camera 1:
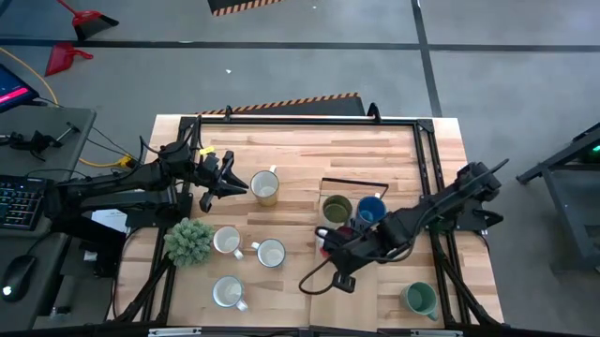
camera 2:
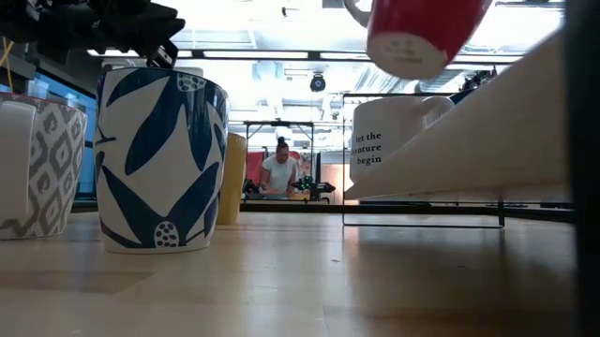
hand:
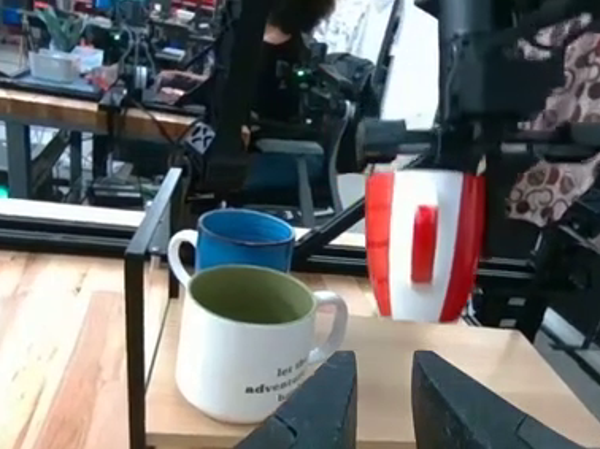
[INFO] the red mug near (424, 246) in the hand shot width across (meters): 0.081
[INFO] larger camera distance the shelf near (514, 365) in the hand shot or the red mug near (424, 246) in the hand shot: shelf
